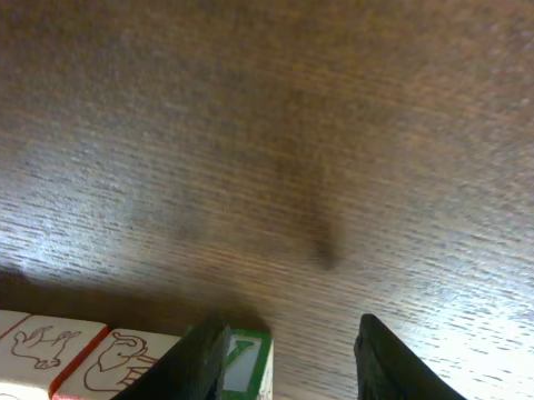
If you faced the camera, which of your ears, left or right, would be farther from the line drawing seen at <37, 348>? Left.
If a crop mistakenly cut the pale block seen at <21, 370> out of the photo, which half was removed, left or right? Left.
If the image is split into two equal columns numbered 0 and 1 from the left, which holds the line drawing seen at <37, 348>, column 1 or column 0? Column 0.
